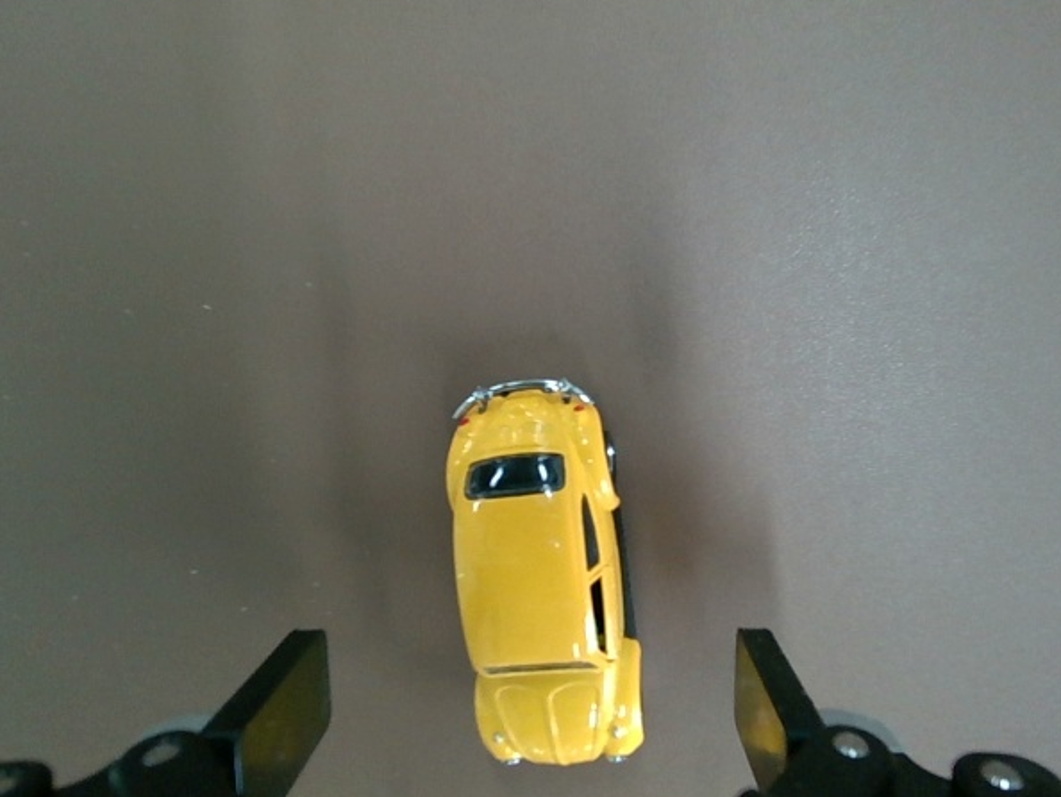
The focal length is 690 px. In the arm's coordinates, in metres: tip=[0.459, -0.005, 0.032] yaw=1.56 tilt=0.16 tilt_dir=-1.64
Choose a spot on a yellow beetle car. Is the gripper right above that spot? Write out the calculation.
Yellow beetle car: at (540, 590)
Where the gripper would land: (540, 628)
Error right in the picture: about 0.000 m
Error up in the picture: about 0.009 m
Picture right, in the arm's axes = (cos(yaw), sin(yaw)) = (cos(1.56), sin(1.56)) = (0.011, 1.000)
Picture up, in the arm's axes = (-sin(yaw), cos(yaw)) = (-1.000, 0.011)
Move = error right * picture right + error up * picture up = 0.000 * (0.011, 1.000) + 0.009 * (-1.000, 0.011) = (-0.009, 0.000) m
New position = tip + move = (0.459, -0.005) + (-0.009, 0.000) = (0.450, -0.005) m
Length of the move = sqrt((-0.009)^2 + 0.000^2) = 0.009 m
Lined up (within 0.02 m)? 0.009 < 0.02, so yes
